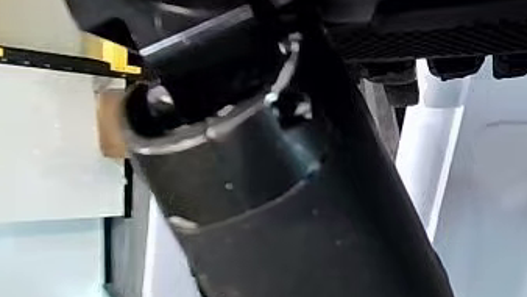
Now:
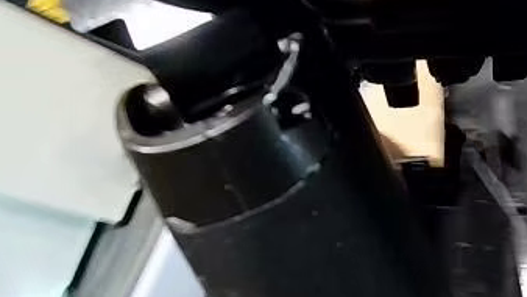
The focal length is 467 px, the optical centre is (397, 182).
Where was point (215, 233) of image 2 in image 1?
on the gripper
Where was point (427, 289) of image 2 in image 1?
on the gripper
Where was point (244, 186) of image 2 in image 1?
on the gripper
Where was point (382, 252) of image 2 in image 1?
on the gripper
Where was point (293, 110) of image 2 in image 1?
on the gripper
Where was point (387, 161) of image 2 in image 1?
on the gripper
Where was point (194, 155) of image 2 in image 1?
on the gripper
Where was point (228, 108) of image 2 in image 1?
on the gripper
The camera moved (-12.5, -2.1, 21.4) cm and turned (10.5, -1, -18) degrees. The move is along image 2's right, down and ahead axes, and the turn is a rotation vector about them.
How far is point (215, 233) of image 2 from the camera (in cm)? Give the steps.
Match in image 1: it moves with the camera, so can't triangulate
Depth by eye ≈ 6.4 cm
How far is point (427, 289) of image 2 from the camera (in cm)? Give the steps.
Match in image 1: it moves with the camera, so can't triangulate
Depth by eye ≈ 7.8 cm
